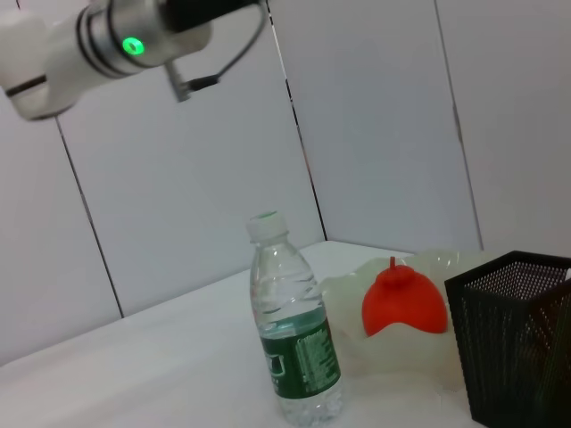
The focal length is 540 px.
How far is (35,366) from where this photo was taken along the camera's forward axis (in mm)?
763

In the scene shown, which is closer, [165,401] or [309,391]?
[309,391]

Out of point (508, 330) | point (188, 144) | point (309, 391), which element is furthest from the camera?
point (188, 144)

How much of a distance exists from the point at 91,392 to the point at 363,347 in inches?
13.24

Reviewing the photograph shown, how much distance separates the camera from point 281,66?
3.257ft

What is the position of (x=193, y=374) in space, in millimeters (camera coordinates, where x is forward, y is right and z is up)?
(605, -109, -178)

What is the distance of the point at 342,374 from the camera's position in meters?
0.52

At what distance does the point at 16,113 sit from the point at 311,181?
20.07 inches

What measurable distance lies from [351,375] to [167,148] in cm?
55.4

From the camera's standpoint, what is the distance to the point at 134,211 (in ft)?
2.96

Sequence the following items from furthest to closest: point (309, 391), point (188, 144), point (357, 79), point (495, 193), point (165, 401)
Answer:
point (188, 144) > point (357, 79) > point (495, 193) > point (165, 401) > point (309, 391)

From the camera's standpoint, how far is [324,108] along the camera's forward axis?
0.93 metres

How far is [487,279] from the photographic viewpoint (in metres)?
0.40

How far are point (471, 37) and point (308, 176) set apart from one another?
467mm

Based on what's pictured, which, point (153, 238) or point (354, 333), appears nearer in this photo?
point (354, 333)

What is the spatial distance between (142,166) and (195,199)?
10.6 cm

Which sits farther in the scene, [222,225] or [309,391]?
[222,225]

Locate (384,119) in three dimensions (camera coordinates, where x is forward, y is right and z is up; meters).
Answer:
(0.798, 0.138, 0.142)

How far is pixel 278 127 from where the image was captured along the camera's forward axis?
1.00 meters

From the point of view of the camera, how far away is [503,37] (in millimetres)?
587

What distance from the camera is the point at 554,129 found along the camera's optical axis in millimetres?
571

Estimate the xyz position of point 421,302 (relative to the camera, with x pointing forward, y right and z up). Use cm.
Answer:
(53.0, 12.7, -8.6)

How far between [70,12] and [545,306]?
31.59 inches
